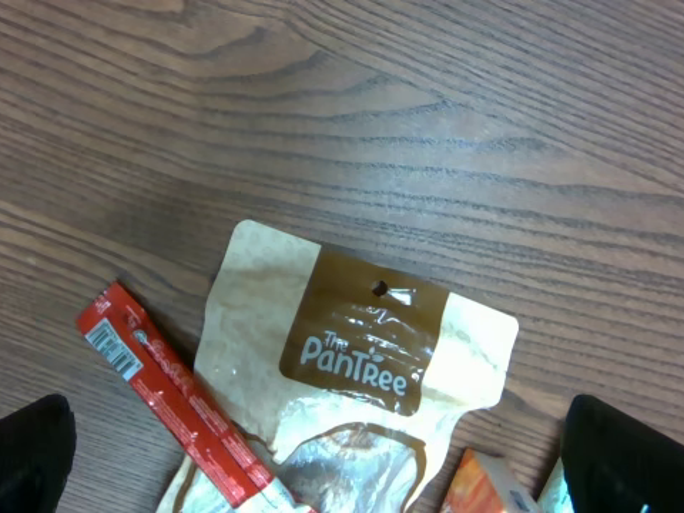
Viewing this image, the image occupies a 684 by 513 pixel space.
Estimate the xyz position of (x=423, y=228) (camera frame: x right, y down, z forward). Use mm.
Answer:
(41, -14, 237)

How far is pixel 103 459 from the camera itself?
0.243 metres

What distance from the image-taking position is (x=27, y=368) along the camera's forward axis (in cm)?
23.1

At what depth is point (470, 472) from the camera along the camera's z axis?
0.814 feet

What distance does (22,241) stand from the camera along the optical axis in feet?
0.723

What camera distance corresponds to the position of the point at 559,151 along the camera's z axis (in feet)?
0.777

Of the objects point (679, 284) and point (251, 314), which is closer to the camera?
point (251, 314)

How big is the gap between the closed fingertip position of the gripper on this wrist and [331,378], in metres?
0.125

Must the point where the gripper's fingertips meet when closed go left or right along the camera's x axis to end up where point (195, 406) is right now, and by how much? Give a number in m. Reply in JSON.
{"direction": "left", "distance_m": 0.064}

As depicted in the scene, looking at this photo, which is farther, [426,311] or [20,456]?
[426,311]

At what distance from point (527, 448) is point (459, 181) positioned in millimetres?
153

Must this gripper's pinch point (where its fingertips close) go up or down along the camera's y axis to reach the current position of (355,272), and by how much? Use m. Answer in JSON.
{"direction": "up", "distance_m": 0.026}

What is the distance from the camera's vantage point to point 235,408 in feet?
0.739

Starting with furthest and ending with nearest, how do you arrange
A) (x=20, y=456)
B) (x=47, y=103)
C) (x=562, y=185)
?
(x=562, y=185), (x=47, y=103), (x=20, y=456)

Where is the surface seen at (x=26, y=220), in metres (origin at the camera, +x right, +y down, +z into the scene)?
(-0.157, -0.018, 0.219)

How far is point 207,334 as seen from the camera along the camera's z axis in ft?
0.738

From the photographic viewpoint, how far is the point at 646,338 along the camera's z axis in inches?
10.14

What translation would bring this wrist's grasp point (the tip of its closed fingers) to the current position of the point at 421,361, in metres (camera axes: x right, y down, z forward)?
(0.045, 0.017, 0.132)

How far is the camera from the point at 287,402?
0.218 meters

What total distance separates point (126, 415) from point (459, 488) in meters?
0.183

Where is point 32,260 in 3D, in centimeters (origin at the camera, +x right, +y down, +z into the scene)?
(-15.7, 0.2, 22.2)

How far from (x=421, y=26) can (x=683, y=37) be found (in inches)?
5.02

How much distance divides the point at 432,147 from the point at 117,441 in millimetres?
227

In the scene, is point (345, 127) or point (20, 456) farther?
point (345, 127)

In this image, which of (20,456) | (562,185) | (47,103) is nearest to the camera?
(20,456)

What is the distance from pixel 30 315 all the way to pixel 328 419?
6.35 inches

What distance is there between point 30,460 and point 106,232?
16.5 centimetres
